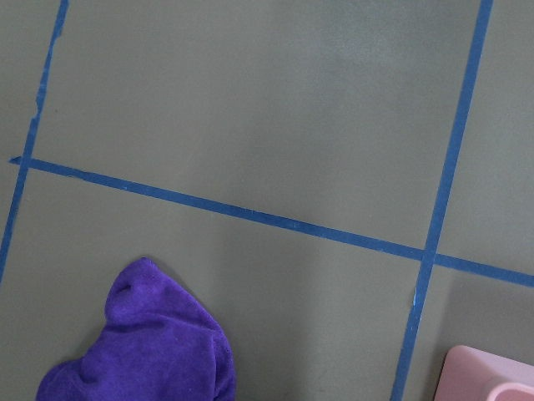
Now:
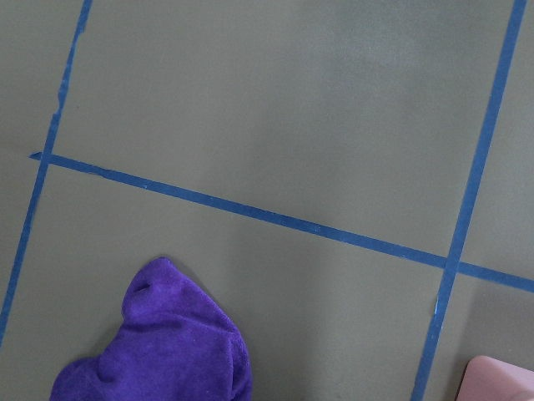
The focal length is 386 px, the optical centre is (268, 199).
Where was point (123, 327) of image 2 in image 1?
[105, 328]
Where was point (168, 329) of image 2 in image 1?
[151, 329]
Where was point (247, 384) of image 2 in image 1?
[231, 381]
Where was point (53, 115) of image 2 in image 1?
[32, 120]
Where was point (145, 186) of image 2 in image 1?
[125, 188]
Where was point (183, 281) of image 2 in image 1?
[164, 281]
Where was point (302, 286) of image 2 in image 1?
[283, 283]
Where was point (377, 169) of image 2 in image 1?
[353, 164]
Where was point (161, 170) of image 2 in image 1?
[141, 171]
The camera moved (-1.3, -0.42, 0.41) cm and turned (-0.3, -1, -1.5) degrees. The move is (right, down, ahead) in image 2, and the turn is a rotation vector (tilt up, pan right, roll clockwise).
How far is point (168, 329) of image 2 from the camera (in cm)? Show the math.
In image 1: (151, 329)
Lens distortion: small
Corrected for the turn = (151, 329) rotated by (0.3, 1, 1.5) degrees = (155, 323)
Shift in x = 155 − 168 = -13 px
Pixels from centre = 155 − 268 = -113 px
Depth = (focal length × move right − pixels from centre × move ahead) / shift = (386 × (-1.3) − (-113) × 0.41) / (-13) = (-501.8 − (-46.33)) / (-13) = -455.47 / (-13) = 35.0 cm
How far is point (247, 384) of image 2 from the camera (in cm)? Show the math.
In image 1: (231, 381)
Lens distortion: small
Corrected for the turn = (231, 381) rotated by (0.3, 1, 1.5) degrees = (233, 377)
Shift in x = 233 − 247 = -14 px
Pixels from centre = 233 − 268 = -35 px
Depth = (focal length × move right − pixels from centre × move ahead) / shift = (386 × (-1.3) − (-35) × 0.41) / (-14) = (-501.8 − (-14.35)) / (-14) = -487.45 / (-14) = 34.8 cm
